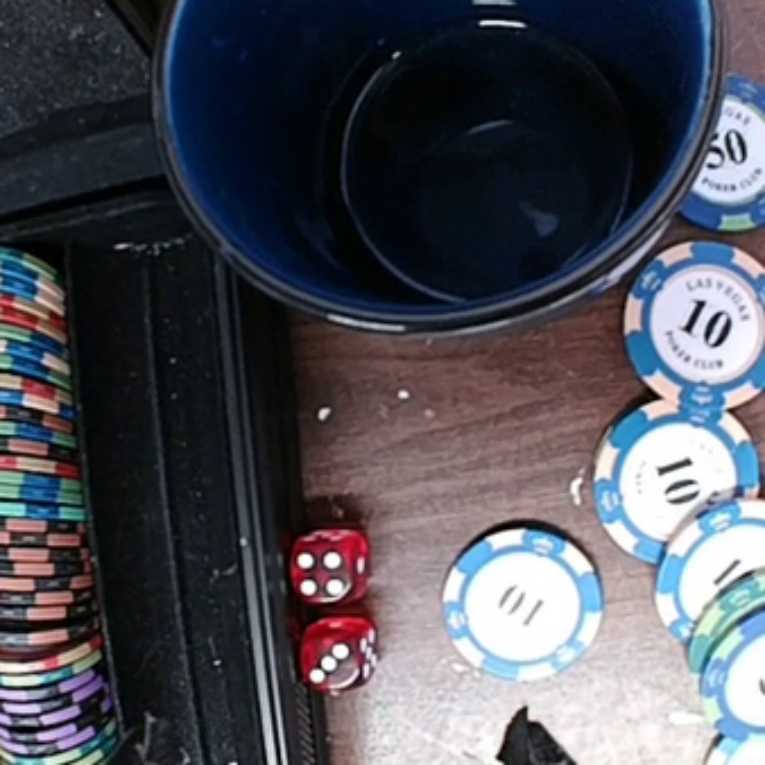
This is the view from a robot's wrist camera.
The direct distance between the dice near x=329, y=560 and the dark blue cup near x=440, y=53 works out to 4.9 inches.
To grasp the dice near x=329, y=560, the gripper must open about 0.8 inches.
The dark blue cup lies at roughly 6.8 inches from the camera.
